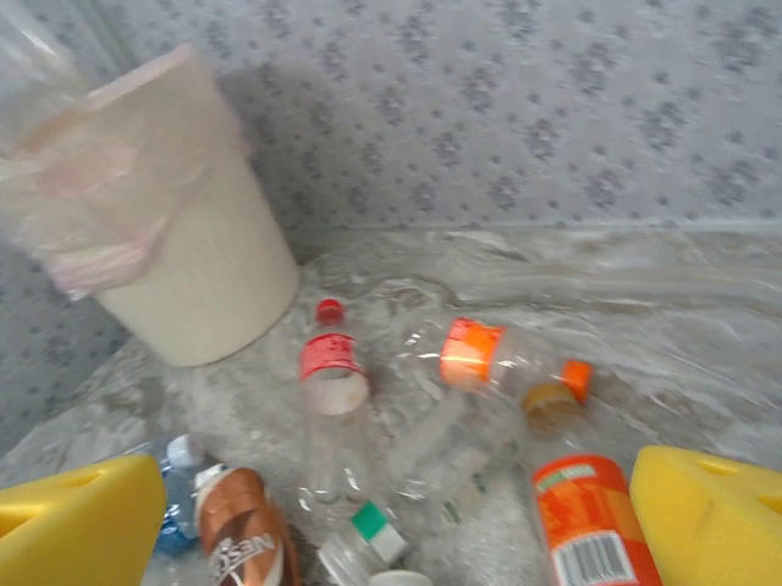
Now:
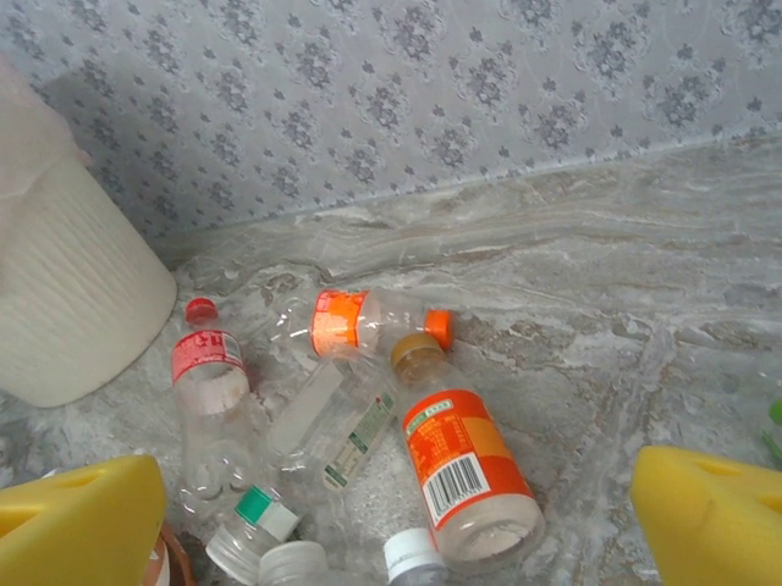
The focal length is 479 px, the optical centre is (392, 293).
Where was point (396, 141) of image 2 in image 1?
[546, 173]
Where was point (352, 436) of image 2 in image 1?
[475, 476]
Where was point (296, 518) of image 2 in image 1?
[404, 543]
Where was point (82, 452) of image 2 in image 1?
[206, 421]
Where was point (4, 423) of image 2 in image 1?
[142, 377]
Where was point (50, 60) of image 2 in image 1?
[233, 60]
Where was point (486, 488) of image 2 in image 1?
[632, 578]
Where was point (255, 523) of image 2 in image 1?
[369, 540]
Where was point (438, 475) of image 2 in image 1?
[573, 546]
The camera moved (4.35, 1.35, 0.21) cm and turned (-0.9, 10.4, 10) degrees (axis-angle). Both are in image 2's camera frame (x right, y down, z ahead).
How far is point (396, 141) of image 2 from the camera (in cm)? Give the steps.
Match in image 1: (546, 173)
Lens distortion: small
Corrected for the turn = (546, 173) rotated by (0.9, -10.4, -10) degrees = (433, 153)
Shift in x = 433 - 396 = 37 px
Pixels from centre = 433 - 392 = 41 px
Depth = (focal length * move right - pixels from centre * move ahead) / shift = (479 * 4.35 - 41 * 0.21) / 37 = (2083.65 - 8.61) / 37 = 2075.04 / 37 = 56.1 cm
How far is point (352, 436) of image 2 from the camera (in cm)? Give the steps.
Match in image 1: (475, 476)
Lens distortion: small
Corrected for the turn = (475, 476) rotated by (0.9, -10.4, -10) degrees = (416, 455)
Shift in x = 416 - 352 = 64 px
Pixels from centre = 416 - 392 = 24 px
Depth = (focal length * move right - pixels from centre * move ahead) / shift = (479 * 4.35 - 24 * 0.21) / 64 = (2083.65 - 5.04) / 64 = 2078.61 / 64 = 32.5 cm
